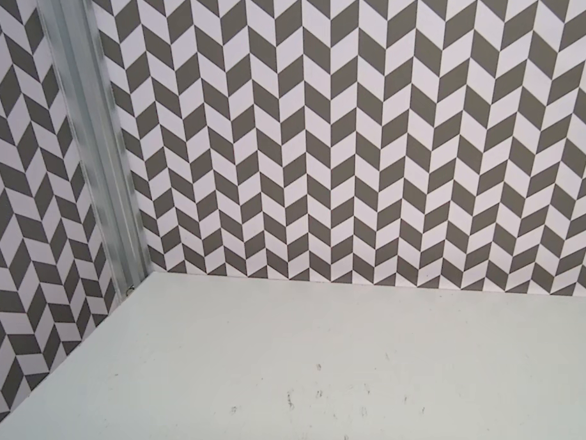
Input: Compute the depth of the spot at (x=569, y=228) in camera coordinates. Give it in centimetres.
Output: 45.9 cm or so.
Input: Compute the depth of the spot at (x=197, y=197) in camera coordinates. Give it in centimetres.
Output: 51.8 cm or so.
Input: Compute the depth of the spot at (x=333, y=244) in camera coordinates. Give it in centimetres.
Output: 50.8 cm or so.
Input: Compute the depth of the spot at (x=562, y=308) in camera coordinates. Give it in centimetres.
Output: 40.9 cm or so.
Input: Compute the depth of the spot at (x=26, y=160) in camera coordinates. Give it in centimetres.
Output: 41.3 cm or so.
Input: Compute the depth of the spot at (x=126, y=413) in camera coordinates. Give it in centimetres.
Output: 31.0 cm or so.
Input: Along the viewing direction, how far away is the spot at (x=258, y=308), in centimetres?
Output: It's 43.1 cm away.
